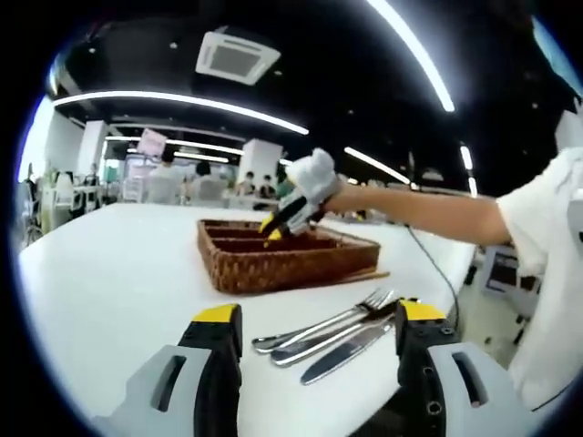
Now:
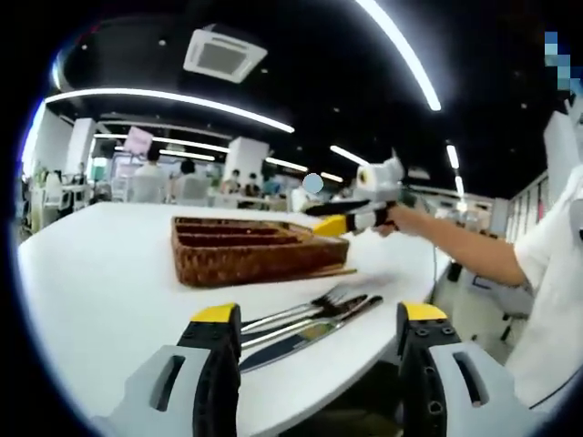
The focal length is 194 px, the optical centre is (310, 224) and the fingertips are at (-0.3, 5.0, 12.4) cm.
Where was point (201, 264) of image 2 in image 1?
[242, 271]
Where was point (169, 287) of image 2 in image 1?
[200, 293]
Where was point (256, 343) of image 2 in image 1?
[314, 352]
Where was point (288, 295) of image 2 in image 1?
[333, 300]
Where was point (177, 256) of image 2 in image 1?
[213, 262]
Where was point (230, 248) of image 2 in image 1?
[273, 253]
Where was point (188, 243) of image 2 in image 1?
[226, 249]
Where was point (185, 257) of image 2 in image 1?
[224, 263]
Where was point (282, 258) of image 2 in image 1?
[322, 262]
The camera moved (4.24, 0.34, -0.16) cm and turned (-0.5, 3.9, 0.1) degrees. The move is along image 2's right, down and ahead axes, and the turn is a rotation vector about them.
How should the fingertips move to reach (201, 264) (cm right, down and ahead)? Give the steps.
Same point in image 1: (242, 271)
Lens distortion: too large to triangulate
Depth: about 21.3 cm
Right of the camera: about -13.8 cm
Down from the camera: about 5.1 cm
From the fingertips = (right, down, depth) - fingertips = (-13.8, 5.1, 21.3) - (-0.3, 5.0, 12.4) = (-13.5, 0.1, 8.9) cm
Is that point where the fingertips would close? no
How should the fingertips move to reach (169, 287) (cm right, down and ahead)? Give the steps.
Same point in image 1: (200, 293)
Lens distortion: too large to triangulate
Depth: about 18.8 cm
Right of the camera: about -18.0 cm
Down from the camera: about 8.0 cm
From the fingertips = (right, down, depth) - fingertips = (-18.0, 8.0, 18.8) - (-0.3, 5.0, 12.4) = (-17.7, 3.0, 6.4) cm
Is that point where the fingertips would close? no
